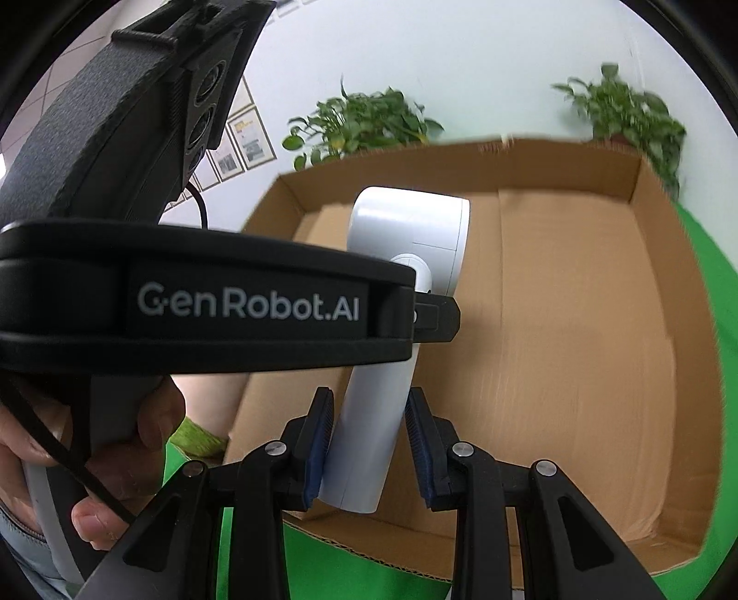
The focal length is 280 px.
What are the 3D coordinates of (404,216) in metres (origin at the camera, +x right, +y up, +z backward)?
(0.014, 0.046, -0.115)

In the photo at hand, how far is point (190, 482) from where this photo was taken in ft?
0.197

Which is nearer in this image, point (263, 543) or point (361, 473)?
point (263, 543)

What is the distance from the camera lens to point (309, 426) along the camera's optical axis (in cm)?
9.3

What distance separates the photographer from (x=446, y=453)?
0.081 meters

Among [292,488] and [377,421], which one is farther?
[377,421]

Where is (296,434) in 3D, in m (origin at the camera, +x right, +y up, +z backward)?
(-0.025, -0.037, -0.091)

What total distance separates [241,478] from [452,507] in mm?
59

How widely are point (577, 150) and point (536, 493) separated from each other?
0.235 metres

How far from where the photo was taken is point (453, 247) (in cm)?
11.2

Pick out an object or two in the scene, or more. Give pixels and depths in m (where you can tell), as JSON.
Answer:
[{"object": "hair dryer", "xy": [409, 230], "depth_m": 0.115}, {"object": "box", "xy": [577, 323]}]

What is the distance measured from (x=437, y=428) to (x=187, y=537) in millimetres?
83

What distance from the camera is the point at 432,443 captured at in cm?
8.5

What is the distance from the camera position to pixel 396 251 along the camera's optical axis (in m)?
0.118

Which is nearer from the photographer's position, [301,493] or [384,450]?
[301,493]

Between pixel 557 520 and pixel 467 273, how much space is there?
6.98 inches

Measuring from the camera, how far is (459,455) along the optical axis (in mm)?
76

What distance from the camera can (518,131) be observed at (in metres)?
0.663
